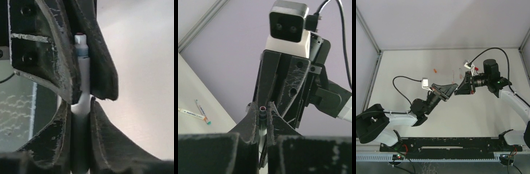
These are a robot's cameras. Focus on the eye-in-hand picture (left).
In the actual world, the white pen at [83, 68] is how far from the spot at pixel [173, 83]? Reply in plain English.
Measured in 3D, the distance from the white pen at [83, 68] to the spot at pixel [173, 83] is 308 millimetres.
depth of the white pen at [83, 68]
Reply in plain English.
From the lens, the white pen at [83, 68] is about 109 millimetres away.
Quick one: depth of the spot at pixel [26, 105]? Reply in plain English.
Relative to the camera, the spot at pixel [26, 105] sits at a depth of 552 millimetres.
Would you say the spot at pixel [83, 39] is behind the spot at pixel [45, 73], depth-wise, from the camera's view?
no
What distance is the spot at pixel [143, 142] from the camera at? Reply in plain English.
As far as I can tell, the spot at pixel [143, 142] is 379 millimetres from the camera.
Calculate the distance from the spot at pixel [162, 126] to the spot at pixel [143, 142]. Reply in plain English.
From the spot at pixel [162, 126] to the spot at pixel [143, 142] it is 37 millimetres.
Checking: how far is the spot at pixel [162, 126] from my camera right now? Reply in plain English.
The z-distance from the camera to the spot at pixel [162, 126] is 372 millimetres.
Camera-to-spot at pixel [173, 83] range? Reply in plain English.
The spot at pixel [173, 83] sits 386 millimetres from the camera.
